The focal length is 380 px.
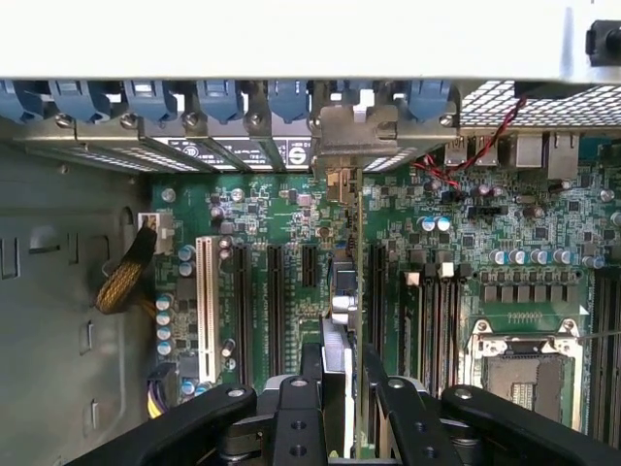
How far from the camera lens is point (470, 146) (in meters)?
0.220

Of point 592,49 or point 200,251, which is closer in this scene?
point 592,49

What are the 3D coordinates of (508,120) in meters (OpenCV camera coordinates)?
(0.066, -0.038, 0.125)

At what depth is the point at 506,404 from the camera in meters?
0.095

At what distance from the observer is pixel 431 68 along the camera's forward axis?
0.080 metres

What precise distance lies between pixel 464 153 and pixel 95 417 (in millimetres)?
236

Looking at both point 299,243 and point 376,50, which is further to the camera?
point 299,243

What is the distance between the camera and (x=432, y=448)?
7.3cm

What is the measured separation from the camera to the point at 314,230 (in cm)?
23.4

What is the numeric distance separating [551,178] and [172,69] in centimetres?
20.2

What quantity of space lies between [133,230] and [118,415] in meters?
0.102

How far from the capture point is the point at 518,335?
0.238m

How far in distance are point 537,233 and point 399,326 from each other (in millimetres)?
103

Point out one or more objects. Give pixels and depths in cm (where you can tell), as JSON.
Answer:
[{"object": "green motherboard", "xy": [465, 252], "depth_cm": 23.6}, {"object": "gpu", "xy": [341, 291]}, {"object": "open computer case", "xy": [69, 291], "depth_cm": 16.4}]

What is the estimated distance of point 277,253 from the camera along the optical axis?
0.226 m

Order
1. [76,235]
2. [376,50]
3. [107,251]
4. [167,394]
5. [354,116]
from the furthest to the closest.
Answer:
[167,394]
[107,251]
[76,235]
[354,116]
[376,50]

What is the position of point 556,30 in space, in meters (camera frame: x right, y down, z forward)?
(0.052, -0.044, 0.080)

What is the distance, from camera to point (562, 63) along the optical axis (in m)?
0.081
